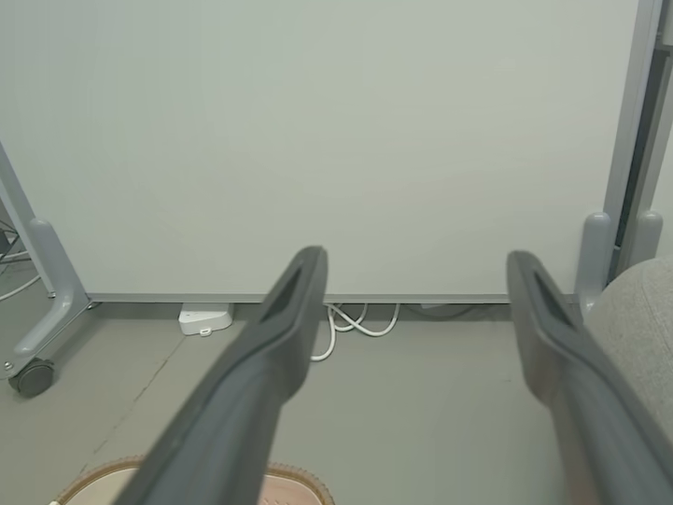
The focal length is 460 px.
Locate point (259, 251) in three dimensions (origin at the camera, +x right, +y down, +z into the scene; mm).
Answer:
(-129, -2, 827)

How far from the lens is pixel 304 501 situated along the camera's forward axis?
0.479m

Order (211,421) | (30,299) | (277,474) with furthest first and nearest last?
1. (30,299)
2. (277,474)
3. (211,421)

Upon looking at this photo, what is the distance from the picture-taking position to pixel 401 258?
772 millimetres

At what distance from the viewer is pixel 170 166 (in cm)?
76.9

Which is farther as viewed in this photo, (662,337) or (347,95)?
(347,95)

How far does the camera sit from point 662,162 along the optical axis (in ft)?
1.925

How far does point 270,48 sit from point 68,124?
0.355 m

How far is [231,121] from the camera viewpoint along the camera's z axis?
70.4cm

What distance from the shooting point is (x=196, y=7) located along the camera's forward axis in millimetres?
624

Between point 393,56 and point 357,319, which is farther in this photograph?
point 357,319

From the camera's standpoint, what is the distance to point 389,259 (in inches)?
30.68

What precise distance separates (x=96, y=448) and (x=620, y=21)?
944 millimetres

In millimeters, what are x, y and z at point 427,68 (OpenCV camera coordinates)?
(121, -248, 595)

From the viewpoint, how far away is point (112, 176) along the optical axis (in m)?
0.804

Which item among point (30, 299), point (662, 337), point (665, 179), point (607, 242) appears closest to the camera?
point (662, 337)

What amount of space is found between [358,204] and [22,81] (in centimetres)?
52.8

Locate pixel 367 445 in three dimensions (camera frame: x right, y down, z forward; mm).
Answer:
(44, 278, 664)

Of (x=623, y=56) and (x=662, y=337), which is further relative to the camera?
(x=623, y=56)

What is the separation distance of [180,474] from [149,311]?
1027mm

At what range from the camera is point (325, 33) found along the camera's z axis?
603mm

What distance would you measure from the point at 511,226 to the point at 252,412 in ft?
2.262

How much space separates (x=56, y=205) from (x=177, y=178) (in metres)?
0.243
